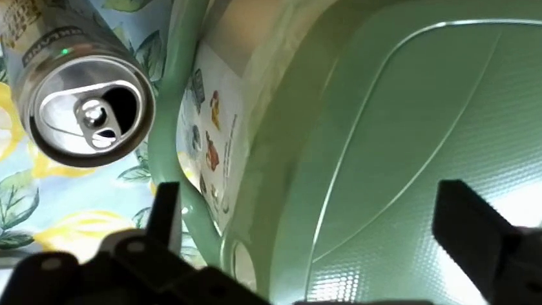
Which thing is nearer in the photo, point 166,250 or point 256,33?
point 166,250

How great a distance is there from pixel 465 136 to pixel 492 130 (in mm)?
13

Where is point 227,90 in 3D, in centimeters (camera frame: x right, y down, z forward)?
(-2.4, -3.3, 25.1)

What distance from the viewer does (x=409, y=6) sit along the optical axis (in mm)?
165

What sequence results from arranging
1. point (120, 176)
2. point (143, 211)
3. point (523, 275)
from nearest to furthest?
point (523, 275) → point (120, 176) → point (143, 211)

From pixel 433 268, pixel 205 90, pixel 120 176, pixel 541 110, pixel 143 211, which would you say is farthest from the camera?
pixel 143 211

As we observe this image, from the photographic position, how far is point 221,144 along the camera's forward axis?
26.4 cm

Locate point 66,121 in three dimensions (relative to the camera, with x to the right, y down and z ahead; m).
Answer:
(-0.085, -0.013, 0.189)

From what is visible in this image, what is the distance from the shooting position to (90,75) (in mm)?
184

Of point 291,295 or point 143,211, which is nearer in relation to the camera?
point 291,295

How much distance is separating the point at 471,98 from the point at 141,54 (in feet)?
0.789

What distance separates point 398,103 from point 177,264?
0.366ft

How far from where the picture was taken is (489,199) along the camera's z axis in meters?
0.222

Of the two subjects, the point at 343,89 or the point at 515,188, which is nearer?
the point at 343,89

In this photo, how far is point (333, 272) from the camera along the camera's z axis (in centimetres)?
21.3

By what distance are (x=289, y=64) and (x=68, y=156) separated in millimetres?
101

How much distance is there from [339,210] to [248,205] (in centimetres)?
4.0

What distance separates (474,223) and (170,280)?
9.1 cm

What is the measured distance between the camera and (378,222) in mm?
207

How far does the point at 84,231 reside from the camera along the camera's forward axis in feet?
1.358

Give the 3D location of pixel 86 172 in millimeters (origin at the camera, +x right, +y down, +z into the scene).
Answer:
(-153, 17, 382)

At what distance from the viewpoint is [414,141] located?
0.193m

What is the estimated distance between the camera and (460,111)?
0.636ft
